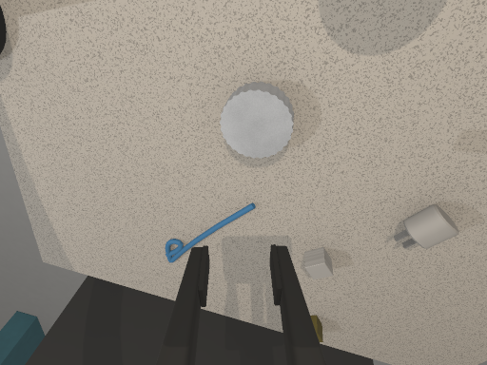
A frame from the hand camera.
**Question:** For this frame, decide whether the end effector is aligned with the cap to within 40 millimetres.
**Answer:** Yes

**Question:** What's the fingertip-to-target distance if the target is the charger?
**Answer:** Approx. 187 millimetres

**Question:** By how much, and which way, is the cube at pixel (318, 263) off to the side of the gripper?
**Answer:** 80 millimetres to the right

**Question:** how far the point at (303, 4) from gripper fingers
**Answer:** Approx. 158 millimetres

**Question:** How deep is the cube at pixel (318, 263) relative to the fingertips, in the gripper's pointing direction?
**Answer:** Approx. 92 millimetres

**Question:** Along the gripper's axis, how far is the cap ahead of the jaws?
**Answer:** Approx. 107 millimetres

